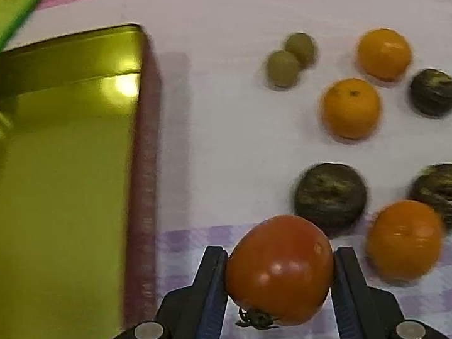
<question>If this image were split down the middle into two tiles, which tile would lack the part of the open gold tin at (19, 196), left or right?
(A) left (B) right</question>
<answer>B</answer>
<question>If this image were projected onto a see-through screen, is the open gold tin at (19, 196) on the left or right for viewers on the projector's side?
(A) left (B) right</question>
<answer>A</answer>
